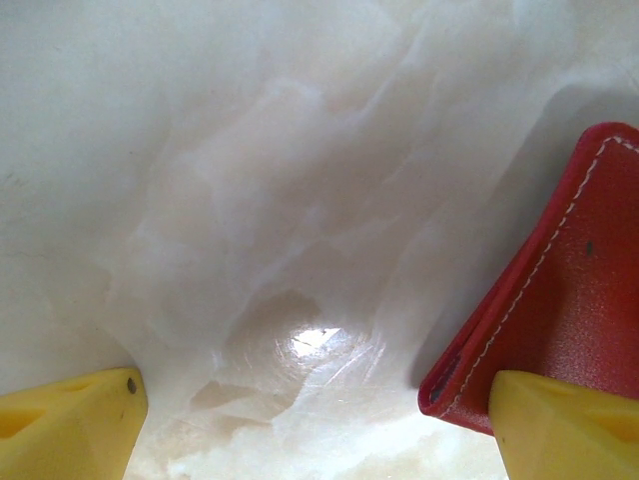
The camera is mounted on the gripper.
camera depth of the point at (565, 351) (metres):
0.093
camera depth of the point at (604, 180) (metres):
0.081
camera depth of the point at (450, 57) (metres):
0.077
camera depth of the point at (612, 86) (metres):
0.083
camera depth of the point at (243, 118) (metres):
0.075
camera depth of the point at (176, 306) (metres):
0.087
